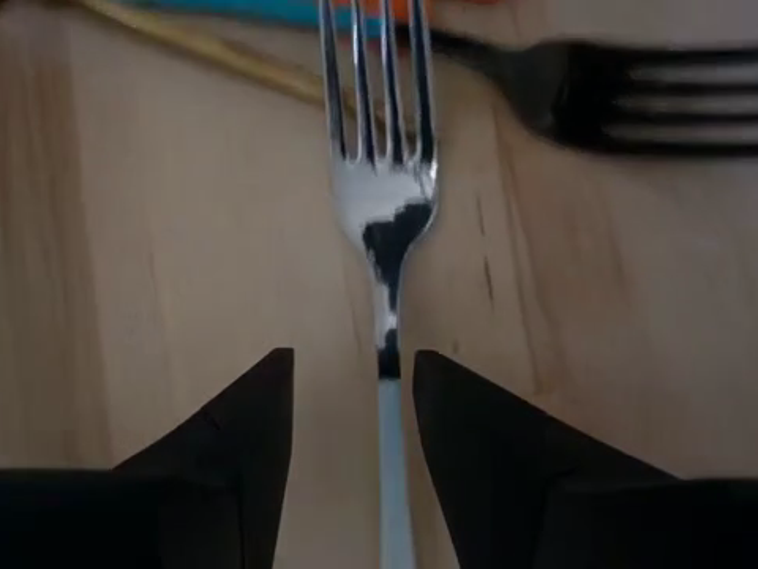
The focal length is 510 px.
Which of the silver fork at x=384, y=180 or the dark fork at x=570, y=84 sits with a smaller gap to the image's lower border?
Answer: the silver fork
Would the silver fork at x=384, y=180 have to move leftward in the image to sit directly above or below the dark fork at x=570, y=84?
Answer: no
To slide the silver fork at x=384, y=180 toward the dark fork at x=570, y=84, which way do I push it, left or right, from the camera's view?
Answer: right
